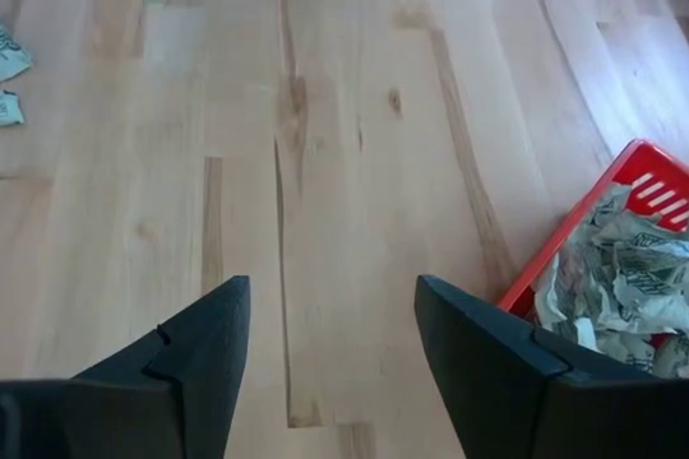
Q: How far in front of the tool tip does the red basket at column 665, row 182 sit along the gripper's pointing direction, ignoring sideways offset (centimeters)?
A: 12.0
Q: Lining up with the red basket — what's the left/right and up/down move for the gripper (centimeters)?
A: 18.3 right / 0.1 up
